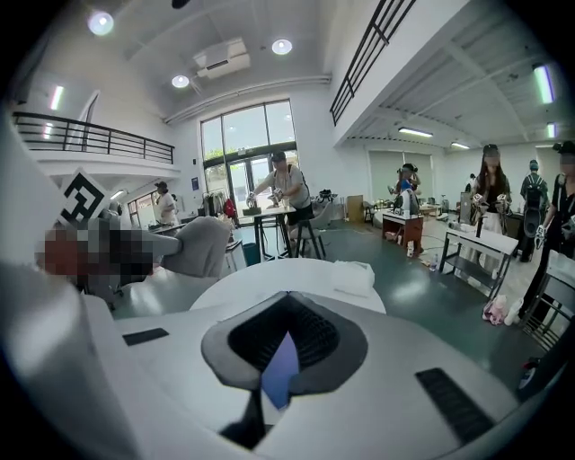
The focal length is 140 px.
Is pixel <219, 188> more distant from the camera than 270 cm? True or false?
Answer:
True
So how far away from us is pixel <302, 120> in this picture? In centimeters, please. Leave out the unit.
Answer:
353
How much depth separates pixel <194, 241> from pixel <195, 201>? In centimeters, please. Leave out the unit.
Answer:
383
